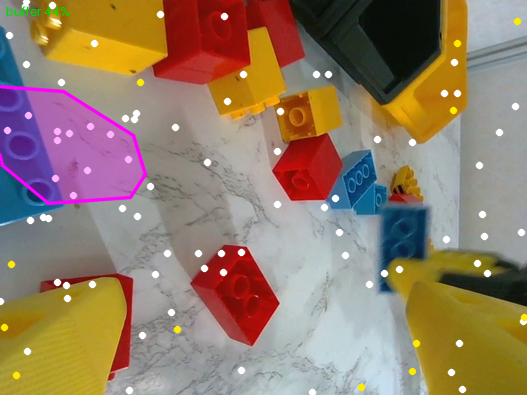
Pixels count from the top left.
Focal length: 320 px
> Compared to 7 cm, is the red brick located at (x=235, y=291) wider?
Nope
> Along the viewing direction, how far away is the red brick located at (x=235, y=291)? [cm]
17.8 cm
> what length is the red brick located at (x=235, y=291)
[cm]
5.2 cm
